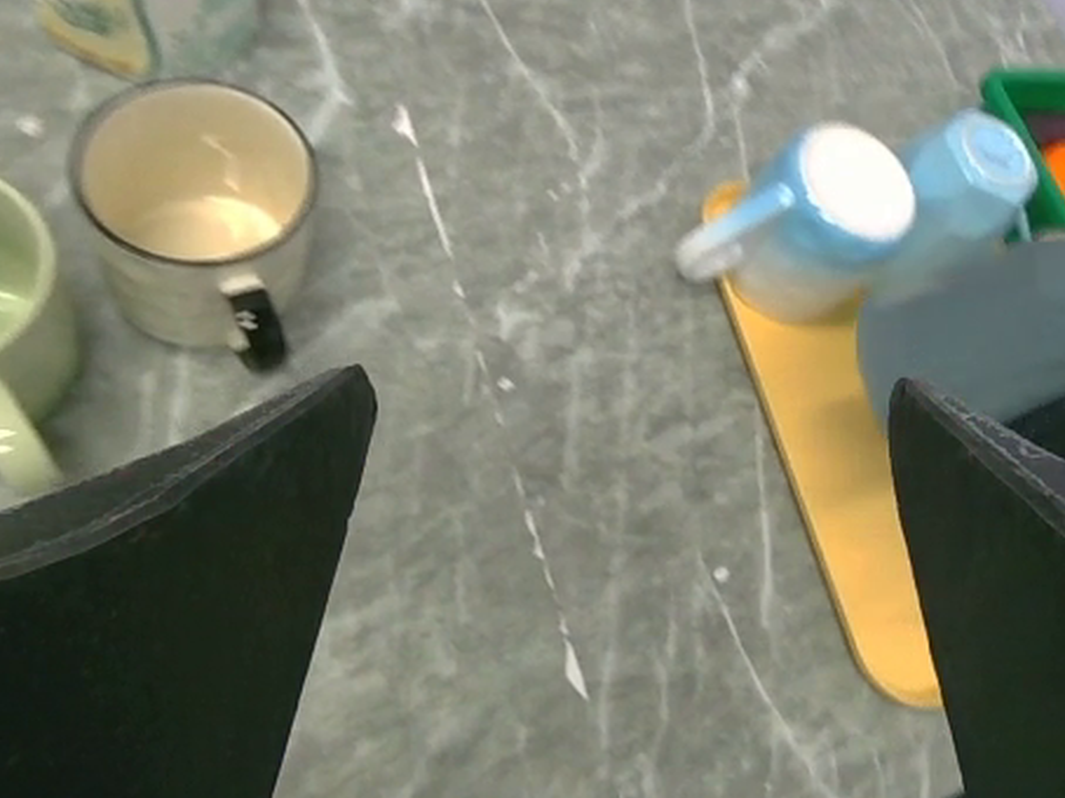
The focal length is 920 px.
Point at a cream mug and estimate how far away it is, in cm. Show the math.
Location: (193, 174)
Edge pixels: (158, 339), (218, 83)
Apparent size = √((218 - 158)² + (339 - 83)²) = 263 px
Actual size ≈ 11.4 cm
Depth = focal length · actual size / apparent size = 920 · 11.4 / 263 = 39.9 cm
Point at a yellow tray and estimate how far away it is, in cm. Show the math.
Location: (803, 367)
Edge pixels: (795, 328), (933, 705)
Apparent size = √((933 - 795)² + (705 - 328)²) = 401 px
Actual size ≈ 21.1 cm
Depth = focal length · actual size / apparent size = 920 · 21.1 / 401 = 48.4 cm
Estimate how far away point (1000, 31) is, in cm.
77.9
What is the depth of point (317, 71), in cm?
50.8
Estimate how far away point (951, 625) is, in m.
0.116
